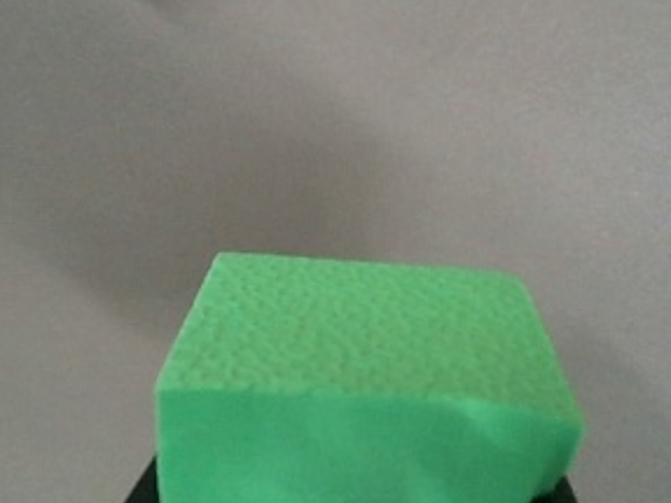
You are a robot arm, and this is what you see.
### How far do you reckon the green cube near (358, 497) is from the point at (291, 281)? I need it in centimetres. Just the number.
4.5

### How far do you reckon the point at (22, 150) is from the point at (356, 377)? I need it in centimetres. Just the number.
16.3

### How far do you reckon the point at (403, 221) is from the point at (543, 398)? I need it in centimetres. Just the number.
12.4

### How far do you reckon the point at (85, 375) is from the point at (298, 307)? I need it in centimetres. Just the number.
14.0

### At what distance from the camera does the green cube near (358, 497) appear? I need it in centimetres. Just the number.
13.1

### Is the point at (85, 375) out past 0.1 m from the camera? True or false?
True

